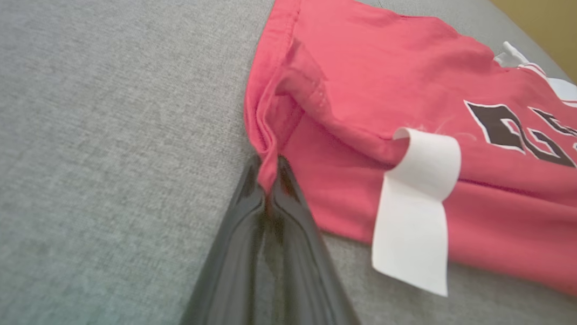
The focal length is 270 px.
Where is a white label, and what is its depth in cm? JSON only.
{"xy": [415, 205], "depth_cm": 9.7}
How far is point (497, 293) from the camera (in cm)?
9.8
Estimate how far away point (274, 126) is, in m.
0.106
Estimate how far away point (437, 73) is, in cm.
18.8
